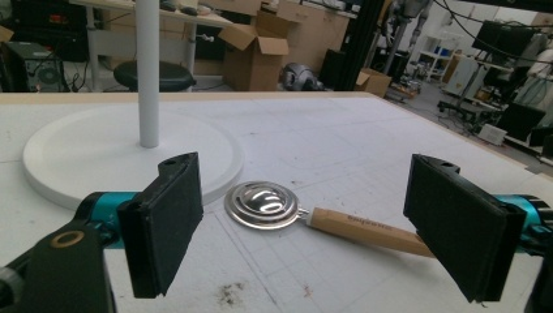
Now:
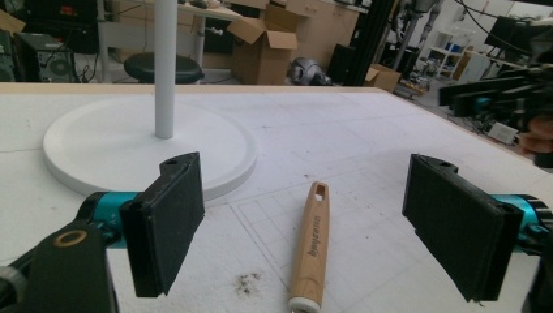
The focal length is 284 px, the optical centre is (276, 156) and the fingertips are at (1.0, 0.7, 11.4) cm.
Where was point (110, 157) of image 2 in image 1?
[92, 167]
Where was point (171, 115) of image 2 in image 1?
[156, 123]
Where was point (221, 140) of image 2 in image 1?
[207, 147]
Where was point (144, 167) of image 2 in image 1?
[127, 177]
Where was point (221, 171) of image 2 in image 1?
[206, 179]
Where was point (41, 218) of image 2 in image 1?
[18, 232]
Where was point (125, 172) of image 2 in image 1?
[108, 183]
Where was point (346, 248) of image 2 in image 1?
[332, 254]
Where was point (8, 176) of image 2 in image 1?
out of view
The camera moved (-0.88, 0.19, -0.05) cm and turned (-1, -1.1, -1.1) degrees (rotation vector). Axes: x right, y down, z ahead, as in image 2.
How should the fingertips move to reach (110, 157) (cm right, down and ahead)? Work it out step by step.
Match in image 1: (92, 167)
Lens distortion: small
Corrected for the turn = (92, 167) rotated by (1, 1.1, 1.1) degrees = (100, 158)
Disparity in x = 100 - 110 = -10 px
Pixels from centre = 100 - 276 = -176 px
Depth = (focal length * move right - pixels from centre * move ahead) / disparity = (284 * (-0.88) - (-176) * (-0.05)) / (-10) = (-249.92 - 8.8) / (-10) = -258.72 / (-10) = 25.9 cm
Right of the camera: about -15.3 cm
Down from the camera: about 0.1 cm
Offset = (right, down, depth) - fingertips = (-15.3, 0.1, 25.9) - (1.0, 0.7, 11.4) = (-16.3, -0.6, 14.5) cm
Is that point where the fingertips would close? no
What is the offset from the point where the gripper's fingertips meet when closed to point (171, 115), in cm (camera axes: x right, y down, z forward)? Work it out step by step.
Match in image 1: (156, 123)
Lens distortion: small
Corrected for the turn = (156, 123) rotated by (1, 1.1, 1.1) degrees = (163, 116)
Disparity in x = 163 - 171 = -8 px, too small to triangulate
Depth by eye: about 29.8 cm
Right of the camera = (x - centre x) * depth / focal length = (171 - 276) * 29.8 / 284 = -11.0 cm
Down from the camera = (y - centre y) * depth / focal length = (115 - 156) * 29.8 / 284 = -4.3 cm
Offset = (right, down, depth) - fingertips = (-11.0, -4.3, 29.8) - (1.0, 0.7, 11.4) = (-12.0, -5.0, 18.4) cm
Is that point where the fingertips would close? no
